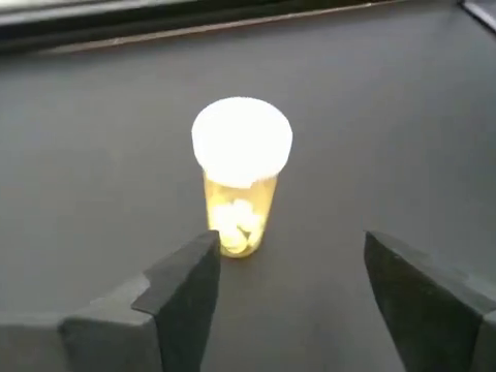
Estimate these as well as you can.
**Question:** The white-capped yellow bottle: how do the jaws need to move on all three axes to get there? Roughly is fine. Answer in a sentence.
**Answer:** Shift 0.01 meters to the left, 0.04 meters up and 0.00 meters back.

